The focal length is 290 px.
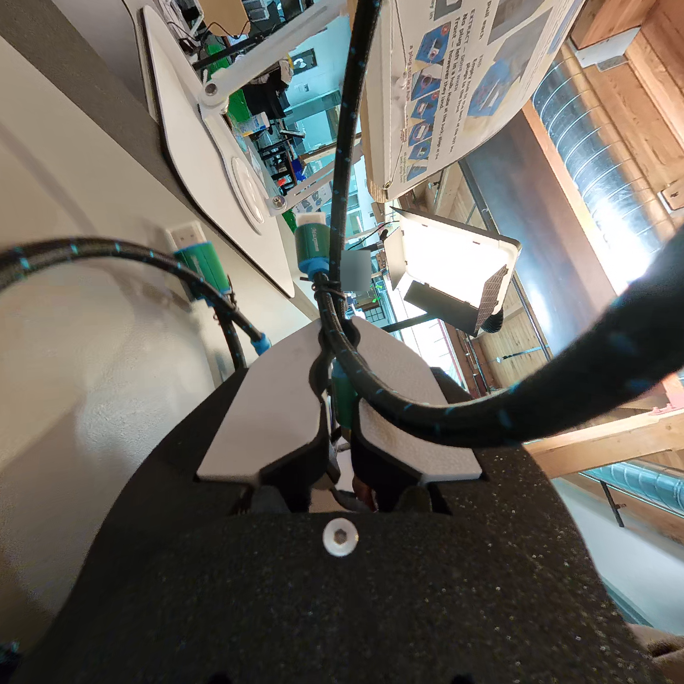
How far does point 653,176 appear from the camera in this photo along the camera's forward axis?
6.087ft

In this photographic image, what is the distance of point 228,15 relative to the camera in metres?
1.41

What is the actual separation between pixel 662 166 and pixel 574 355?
2951 millimetres

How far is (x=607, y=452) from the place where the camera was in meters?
1.65

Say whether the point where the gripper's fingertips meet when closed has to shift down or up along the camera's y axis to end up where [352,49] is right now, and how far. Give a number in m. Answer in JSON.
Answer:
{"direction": "up", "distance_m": 0.080}

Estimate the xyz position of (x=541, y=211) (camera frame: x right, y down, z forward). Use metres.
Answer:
(1.558, -1.019, 2.239)

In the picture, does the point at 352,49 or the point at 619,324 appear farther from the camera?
the point at 352,49

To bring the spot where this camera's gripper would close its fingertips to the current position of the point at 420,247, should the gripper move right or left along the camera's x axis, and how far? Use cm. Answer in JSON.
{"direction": "right", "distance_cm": 19.2}

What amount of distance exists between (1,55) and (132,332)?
9.3 centimetres

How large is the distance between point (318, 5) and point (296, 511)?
359 millimetres

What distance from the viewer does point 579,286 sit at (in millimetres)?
2077

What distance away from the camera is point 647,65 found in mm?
1885

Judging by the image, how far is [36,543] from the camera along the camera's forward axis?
0.06 meters

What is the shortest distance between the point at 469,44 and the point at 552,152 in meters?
2.60

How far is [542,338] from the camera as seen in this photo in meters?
3.31

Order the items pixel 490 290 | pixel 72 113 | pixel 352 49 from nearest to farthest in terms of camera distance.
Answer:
1. pixel 352 49
2. pixel 72 113
3. pixel 490 290

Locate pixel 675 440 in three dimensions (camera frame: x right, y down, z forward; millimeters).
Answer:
(1868, 552, 1608)

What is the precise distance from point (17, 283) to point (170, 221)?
9.3cm

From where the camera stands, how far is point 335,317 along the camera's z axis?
0.357 ft

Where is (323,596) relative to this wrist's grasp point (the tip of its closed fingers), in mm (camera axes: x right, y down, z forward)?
(-2, 48, -101)

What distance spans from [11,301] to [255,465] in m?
0.08

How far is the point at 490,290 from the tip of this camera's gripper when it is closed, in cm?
53.0

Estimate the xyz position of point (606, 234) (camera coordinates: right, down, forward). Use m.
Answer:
(1.488, -0.603, 1.612)

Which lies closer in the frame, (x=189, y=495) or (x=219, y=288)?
(x=189, y=495)

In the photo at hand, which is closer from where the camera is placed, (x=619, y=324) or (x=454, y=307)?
(x=619, y=324)

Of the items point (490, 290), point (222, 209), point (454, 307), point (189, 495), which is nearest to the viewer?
point (189, 495)

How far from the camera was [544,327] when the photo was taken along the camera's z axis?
208.7cm
